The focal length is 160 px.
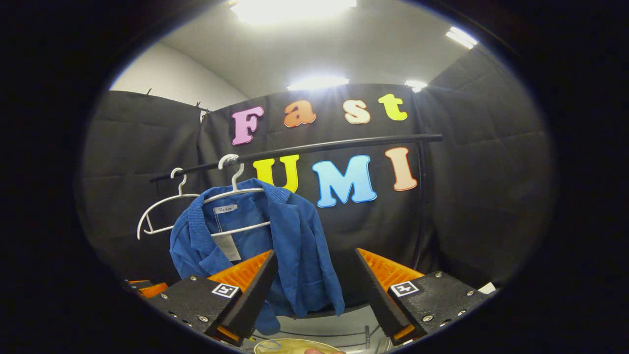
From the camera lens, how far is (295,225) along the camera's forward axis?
381 millimetres

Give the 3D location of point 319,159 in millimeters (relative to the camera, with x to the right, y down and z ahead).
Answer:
(21, -163, 1066)

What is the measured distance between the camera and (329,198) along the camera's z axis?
1.01m

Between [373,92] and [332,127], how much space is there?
0.54m

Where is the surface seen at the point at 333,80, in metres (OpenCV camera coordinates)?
(0.363, -2.382, 2.673)

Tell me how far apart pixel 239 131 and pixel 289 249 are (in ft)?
3.80

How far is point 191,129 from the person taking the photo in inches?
40.08

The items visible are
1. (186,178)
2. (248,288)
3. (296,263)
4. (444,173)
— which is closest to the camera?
(248,288)

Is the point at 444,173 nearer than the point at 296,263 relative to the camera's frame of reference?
No

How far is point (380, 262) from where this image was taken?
0.11m

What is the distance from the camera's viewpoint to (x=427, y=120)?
886 mm

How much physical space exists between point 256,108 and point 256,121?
138mm

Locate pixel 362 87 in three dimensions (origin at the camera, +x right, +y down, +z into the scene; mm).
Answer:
(396, -896, 1068)

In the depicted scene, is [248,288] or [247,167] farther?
[247,167]

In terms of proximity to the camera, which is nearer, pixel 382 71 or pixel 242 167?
pixel 242 167

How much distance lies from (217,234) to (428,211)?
3.994 ft

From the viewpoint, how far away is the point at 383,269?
0.324 feet

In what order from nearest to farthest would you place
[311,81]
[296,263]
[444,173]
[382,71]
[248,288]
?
[248,288], [296,263], [444,173], [382,71], [311,81]

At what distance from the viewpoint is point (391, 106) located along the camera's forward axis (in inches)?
40.77

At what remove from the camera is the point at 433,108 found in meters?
0.77

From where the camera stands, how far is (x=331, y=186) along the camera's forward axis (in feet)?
3.36

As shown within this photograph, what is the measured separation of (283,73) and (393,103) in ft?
7.84

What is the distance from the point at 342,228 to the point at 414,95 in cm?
137.9
